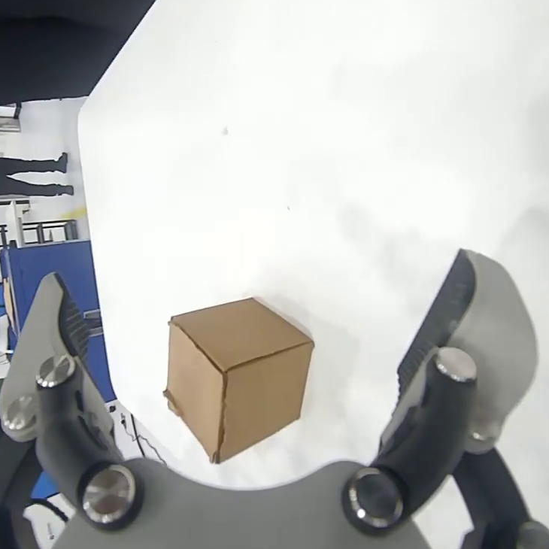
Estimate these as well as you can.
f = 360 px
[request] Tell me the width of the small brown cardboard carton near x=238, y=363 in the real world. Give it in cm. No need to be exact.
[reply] 12 cm
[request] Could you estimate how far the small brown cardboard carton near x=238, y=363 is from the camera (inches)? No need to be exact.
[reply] 9 in
